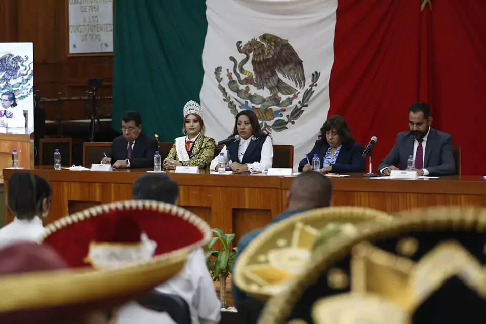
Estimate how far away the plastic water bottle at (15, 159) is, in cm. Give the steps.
Edges: (14, 148), (15, 168)
Real size across the view ≈ 13.6 cm
Apparent size = sqrt((15 - 14)^2 + (168 - 148)^2) = 20 px
Focal length ≈ 1450 px
Distance from the camera = focal length * real size / apparent size = 1450 * 13.6 / 20 = 986.0 cm
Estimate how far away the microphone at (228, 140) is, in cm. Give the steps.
Edges: (216, 143), (240, 137)
Real size across the view ≈ 16.7 cm
Apparent size = sqrt((240 - 216)^2 + (143 - 137)^2) = 25 px
Distance from the camera = focal length * real size / apparent size = 1450 * 16.7 / 25 = 968.6 cm
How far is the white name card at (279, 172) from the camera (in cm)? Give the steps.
Edges: (267, 171), (292, 172)
Real size across the view ≈ 14.5 cm
Apparent size = sqrt((292 - 267)^2 + (172 - 171)^2) = 25 px
Distance from the camera = focal length * real size / apparent size = 1450 * 14.5 / 25 = 841.0 cm
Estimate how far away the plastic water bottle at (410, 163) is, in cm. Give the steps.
Edges: (410, 155), (410, 170)
Real size across the view ≈ 8.8 cm
Apparent size = 170 - 155 = 15 px
Distance from the camera = focal length * real size / apparent size = 1450 * 8.8 / 15 = 850.7 cm
